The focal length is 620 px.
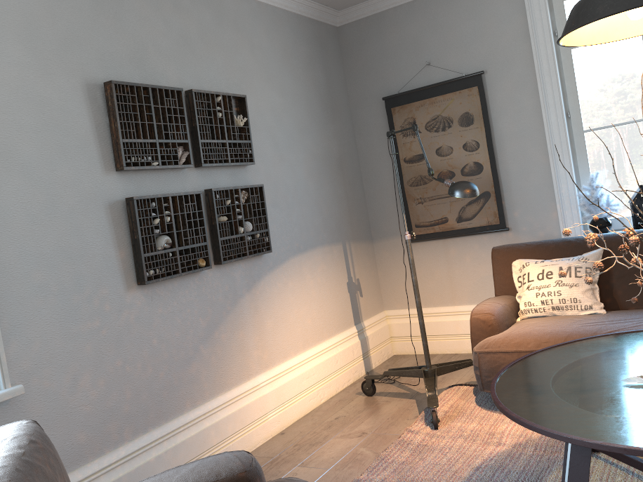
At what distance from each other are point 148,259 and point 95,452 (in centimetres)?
87

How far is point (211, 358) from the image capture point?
3.29 meters

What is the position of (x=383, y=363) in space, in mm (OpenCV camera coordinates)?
(474, 937, 4773)

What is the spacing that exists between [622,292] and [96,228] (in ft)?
9.19

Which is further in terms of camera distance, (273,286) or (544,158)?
(544,158)

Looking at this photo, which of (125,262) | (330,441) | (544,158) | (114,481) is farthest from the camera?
(544,158)

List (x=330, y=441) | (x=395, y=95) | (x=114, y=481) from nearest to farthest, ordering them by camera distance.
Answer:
(x=114, y=481), (x=330, y=441), (x=395, y=95)

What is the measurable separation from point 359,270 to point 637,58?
2.34 m

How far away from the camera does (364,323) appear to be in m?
4.70

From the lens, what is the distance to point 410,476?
2696 mm

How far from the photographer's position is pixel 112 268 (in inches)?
111

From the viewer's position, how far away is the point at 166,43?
10.7 feet

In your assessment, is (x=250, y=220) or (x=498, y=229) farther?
(x=498, y=229)

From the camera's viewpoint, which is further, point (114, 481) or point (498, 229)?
point (498, 229)

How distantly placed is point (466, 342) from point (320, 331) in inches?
46.9

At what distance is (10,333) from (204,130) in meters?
1.47

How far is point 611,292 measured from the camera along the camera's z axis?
3.53 metres

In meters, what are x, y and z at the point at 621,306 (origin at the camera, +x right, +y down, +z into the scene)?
(1.67, 0.37, 3.50)

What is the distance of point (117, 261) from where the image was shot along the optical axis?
9.32 ft

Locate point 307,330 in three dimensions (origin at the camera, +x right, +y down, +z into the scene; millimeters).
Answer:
(-90, 587, 4078)

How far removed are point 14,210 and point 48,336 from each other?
1.71 feet

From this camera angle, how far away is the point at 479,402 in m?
3.46

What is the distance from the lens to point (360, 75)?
16.0 ft
